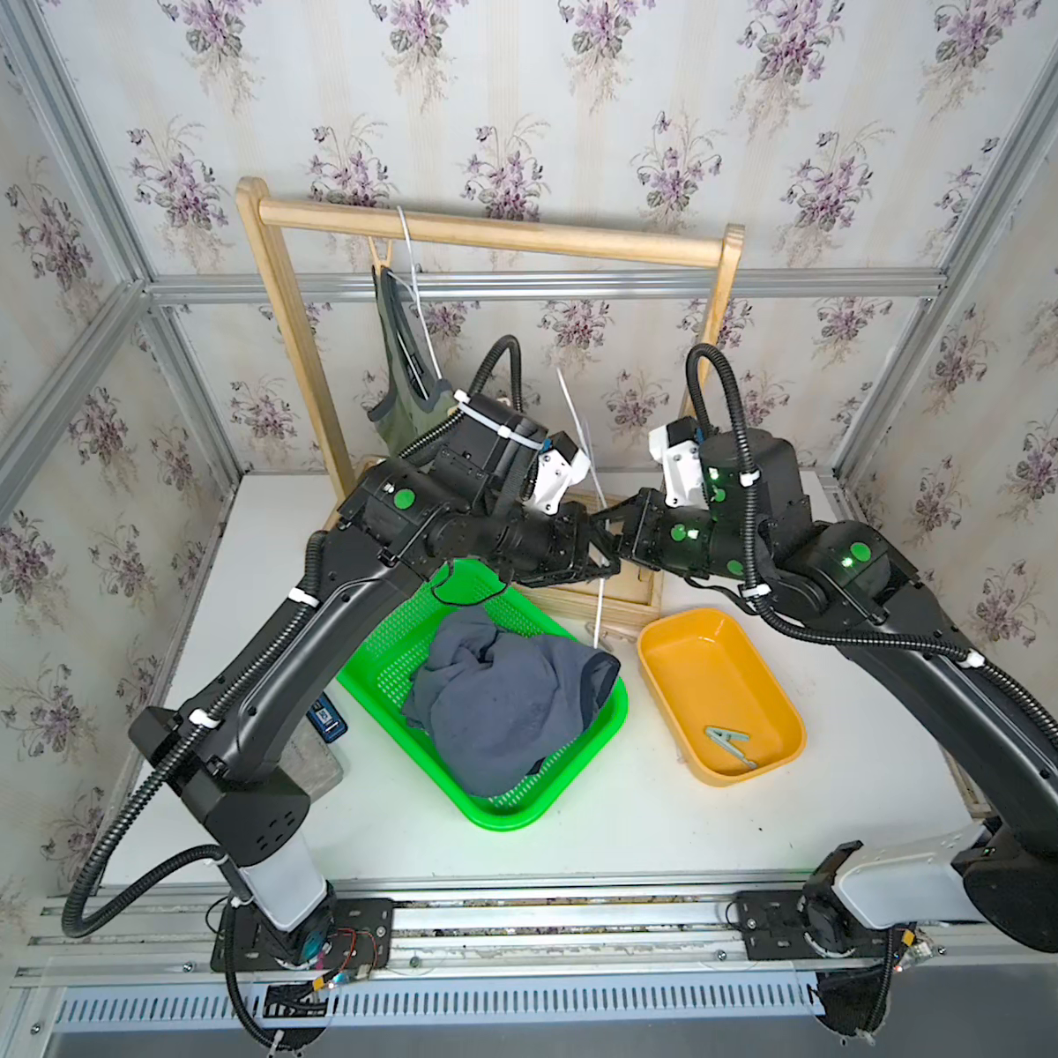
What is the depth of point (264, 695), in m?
0.422
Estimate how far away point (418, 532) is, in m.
0.440
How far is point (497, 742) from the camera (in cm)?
81.1
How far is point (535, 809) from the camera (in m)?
0.748
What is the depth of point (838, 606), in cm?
44.7
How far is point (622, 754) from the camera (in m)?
0.887
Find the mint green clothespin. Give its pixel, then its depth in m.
(725, 737), 0.885 m
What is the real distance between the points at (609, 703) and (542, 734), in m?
0.109
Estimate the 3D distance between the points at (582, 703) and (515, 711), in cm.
8.7
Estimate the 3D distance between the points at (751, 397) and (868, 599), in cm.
79.6
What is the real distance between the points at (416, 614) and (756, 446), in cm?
63.5
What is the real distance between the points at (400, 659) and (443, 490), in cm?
57.0
